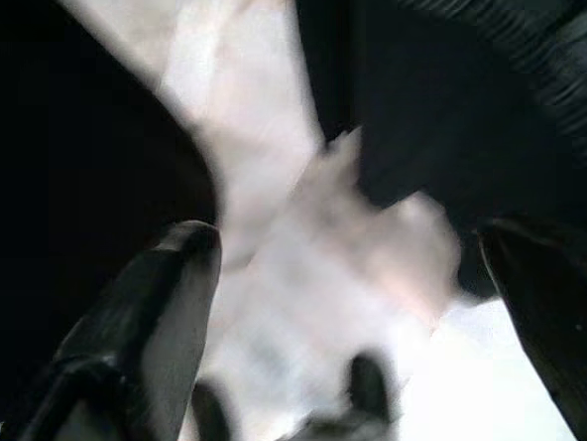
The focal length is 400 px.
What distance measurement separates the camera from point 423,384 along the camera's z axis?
0.609 m

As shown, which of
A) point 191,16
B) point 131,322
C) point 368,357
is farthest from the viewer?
point 191,16

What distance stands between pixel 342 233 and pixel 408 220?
0.111 m

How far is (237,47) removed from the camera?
84.0 centimetres

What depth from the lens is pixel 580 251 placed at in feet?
0.233

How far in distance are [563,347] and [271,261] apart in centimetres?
63.5

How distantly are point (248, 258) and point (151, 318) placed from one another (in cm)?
65.3

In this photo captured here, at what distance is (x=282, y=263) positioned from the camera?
0.694 metres

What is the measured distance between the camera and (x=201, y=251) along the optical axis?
8.7 cm

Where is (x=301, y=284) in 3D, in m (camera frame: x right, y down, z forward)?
(0.015, 0.107, 0.676)

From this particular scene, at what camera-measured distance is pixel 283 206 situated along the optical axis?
0.730 metres

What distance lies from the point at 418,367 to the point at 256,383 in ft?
0.859

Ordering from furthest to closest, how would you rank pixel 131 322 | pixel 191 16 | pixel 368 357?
pixel 191 16, pixel 368 357, pixel 131 322

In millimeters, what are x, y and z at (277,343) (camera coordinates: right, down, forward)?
(-27, 202, 665)

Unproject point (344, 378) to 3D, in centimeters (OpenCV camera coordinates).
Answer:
(7.2, 22.3, 56.5)

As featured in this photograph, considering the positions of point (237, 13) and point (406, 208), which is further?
point (237, 13)

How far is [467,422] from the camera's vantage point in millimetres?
590

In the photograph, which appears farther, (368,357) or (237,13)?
(237,13)

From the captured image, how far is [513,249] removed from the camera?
0.088m

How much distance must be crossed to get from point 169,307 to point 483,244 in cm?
7.8

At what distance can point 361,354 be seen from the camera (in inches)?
22.49

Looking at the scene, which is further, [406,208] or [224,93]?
[224,93]

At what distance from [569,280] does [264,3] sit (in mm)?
907
